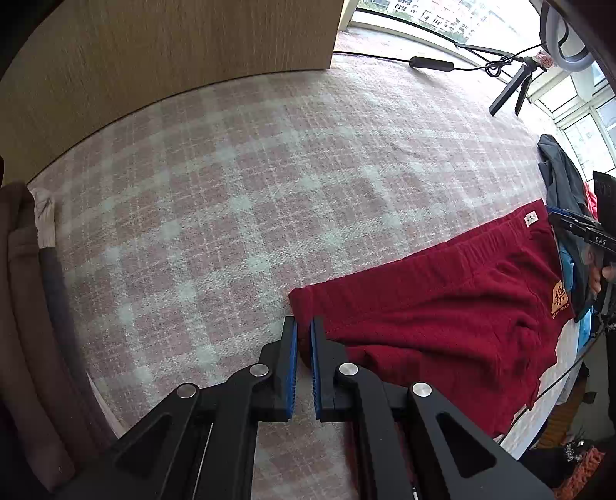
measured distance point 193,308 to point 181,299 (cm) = 0.9
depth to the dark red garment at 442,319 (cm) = 14.3
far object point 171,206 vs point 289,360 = point 171,206
